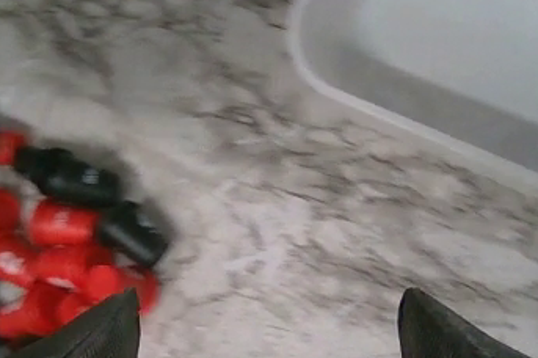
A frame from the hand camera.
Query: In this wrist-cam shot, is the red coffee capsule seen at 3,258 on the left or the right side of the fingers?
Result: left
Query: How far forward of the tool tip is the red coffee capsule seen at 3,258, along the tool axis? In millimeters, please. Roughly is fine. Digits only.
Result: 171
